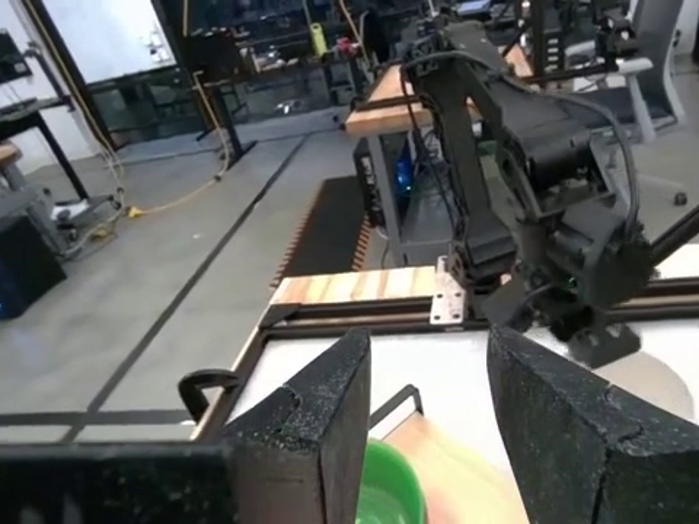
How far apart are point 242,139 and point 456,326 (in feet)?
15.811

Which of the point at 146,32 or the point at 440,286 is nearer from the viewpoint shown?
the point at 440,286

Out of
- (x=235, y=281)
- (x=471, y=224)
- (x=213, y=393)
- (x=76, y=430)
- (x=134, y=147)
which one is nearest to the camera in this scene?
(x=471, y=224)

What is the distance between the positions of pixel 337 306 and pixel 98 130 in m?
5.053

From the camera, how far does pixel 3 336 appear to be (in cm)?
278.9

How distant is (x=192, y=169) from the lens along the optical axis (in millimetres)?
4706

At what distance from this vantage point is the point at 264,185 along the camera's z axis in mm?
3943

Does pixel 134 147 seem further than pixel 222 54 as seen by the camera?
Yes

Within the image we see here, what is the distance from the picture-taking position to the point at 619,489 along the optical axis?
0.176 feet

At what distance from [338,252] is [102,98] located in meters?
3.696

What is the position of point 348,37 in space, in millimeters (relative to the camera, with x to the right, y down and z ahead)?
(2, -1938, 4081)

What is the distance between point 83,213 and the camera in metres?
3.801

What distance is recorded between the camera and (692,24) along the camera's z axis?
14.773ft

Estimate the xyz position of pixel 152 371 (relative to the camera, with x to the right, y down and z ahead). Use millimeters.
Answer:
(-880, 495, 2178)

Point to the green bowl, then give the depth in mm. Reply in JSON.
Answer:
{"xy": [389, 482], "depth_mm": 319}

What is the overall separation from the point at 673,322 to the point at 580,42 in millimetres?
2141

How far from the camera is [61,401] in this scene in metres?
2.165

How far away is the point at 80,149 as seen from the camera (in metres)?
4.926
